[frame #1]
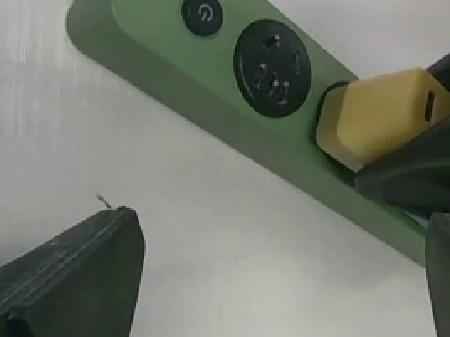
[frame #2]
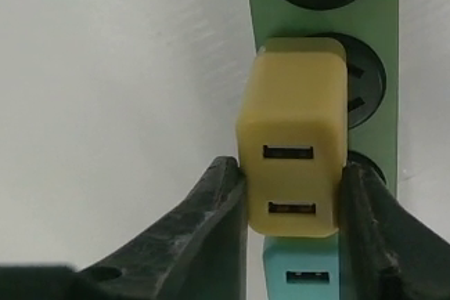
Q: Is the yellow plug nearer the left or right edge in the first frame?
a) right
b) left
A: a
